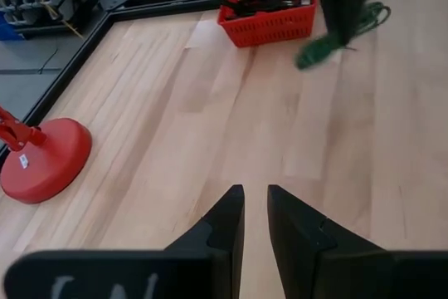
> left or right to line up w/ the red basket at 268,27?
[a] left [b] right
b
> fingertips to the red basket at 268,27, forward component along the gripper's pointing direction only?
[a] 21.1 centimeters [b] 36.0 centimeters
b
